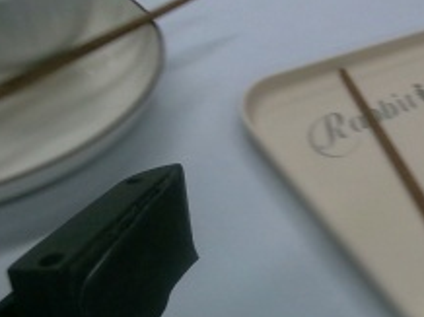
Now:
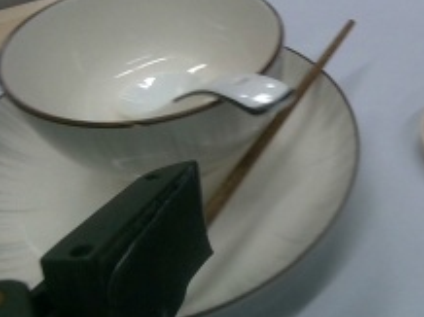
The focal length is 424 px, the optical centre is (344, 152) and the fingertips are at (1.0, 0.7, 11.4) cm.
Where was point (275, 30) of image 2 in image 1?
out of view
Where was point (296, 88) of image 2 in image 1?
[113, 29]
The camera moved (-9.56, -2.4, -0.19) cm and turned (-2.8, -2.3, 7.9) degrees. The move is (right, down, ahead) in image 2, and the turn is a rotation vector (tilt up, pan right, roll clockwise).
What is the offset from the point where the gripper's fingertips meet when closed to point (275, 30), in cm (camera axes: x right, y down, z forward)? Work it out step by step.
In image 1: out of view, so can't triangulate
Depth ~ 19.5 cm
Right of the camera = (x - centre x) * depth / focal length = (275 - 344) * 19.5 / 424 = -3.2 cm
Down from the camera = (y - centre y) * depth / focal length = (30 - 152) * 19.5 / 424 = -5.6 cm
From the fingertips = (right, down, depth) - fingertips = (-3.2, -5.6, 19.5) - (1.0, 0.7, 11.4) = (-4.2, -6.3, 8.1) cm
Between the fingers? no
